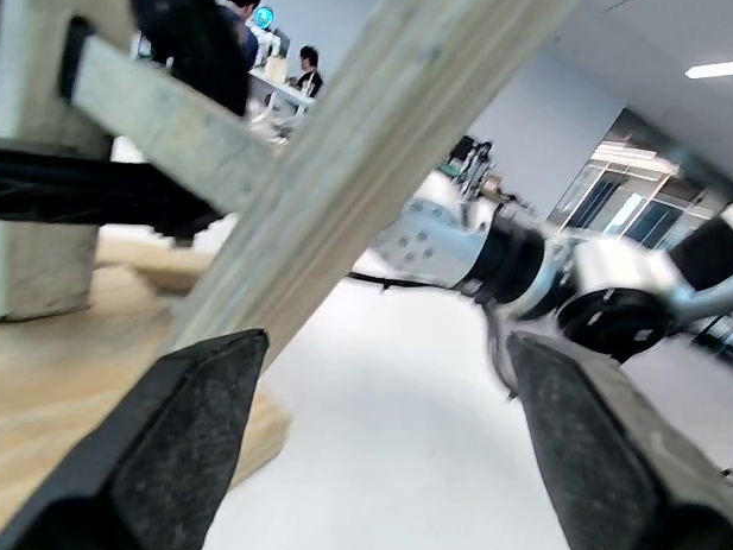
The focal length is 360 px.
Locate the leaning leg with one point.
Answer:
(378, 137)

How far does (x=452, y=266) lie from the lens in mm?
247

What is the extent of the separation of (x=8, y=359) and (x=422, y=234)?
8.83 inches

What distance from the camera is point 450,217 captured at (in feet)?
0.787

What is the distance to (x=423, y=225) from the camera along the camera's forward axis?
233mm

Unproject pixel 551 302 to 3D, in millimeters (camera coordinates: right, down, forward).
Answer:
(133, 20, 253)

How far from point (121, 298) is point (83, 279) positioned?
0.029 meters

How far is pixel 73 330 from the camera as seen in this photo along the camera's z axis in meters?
0.200

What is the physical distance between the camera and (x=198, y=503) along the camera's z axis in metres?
0.065

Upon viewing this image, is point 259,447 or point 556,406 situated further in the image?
point 259,447

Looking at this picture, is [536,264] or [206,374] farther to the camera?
[536,264]

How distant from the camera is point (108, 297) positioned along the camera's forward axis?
23.2 cm

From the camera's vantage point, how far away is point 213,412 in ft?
0.231

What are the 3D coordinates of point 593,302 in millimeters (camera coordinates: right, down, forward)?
(150, 18, 234)

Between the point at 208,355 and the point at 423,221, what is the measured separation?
18.2 cm

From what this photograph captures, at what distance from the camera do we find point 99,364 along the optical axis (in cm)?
18.8

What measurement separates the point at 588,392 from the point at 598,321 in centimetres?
20.8

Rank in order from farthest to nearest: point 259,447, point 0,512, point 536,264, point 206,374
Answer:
point 536,264, point 259,447, point 0,512, point 206,374
